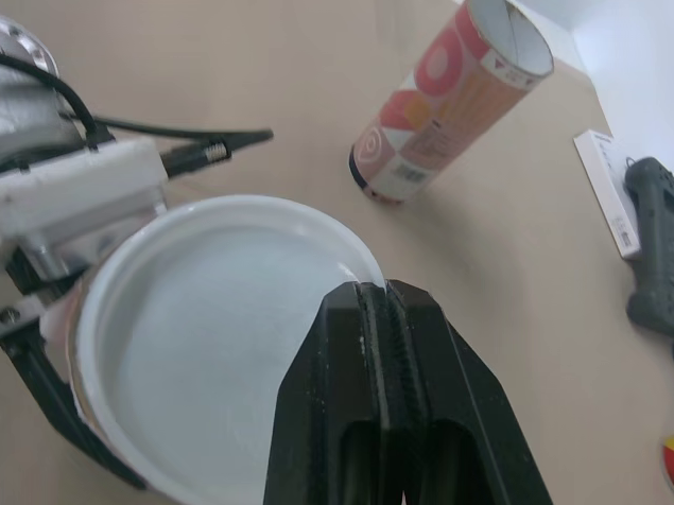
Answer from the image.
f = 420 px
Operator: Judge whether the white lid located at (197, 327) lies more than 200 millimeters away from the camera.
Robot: No.
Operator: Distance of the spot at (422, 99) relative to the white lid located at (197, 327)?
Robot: 229 millimeters.
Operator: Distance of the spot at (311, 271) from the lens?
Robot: 108 millimeters.
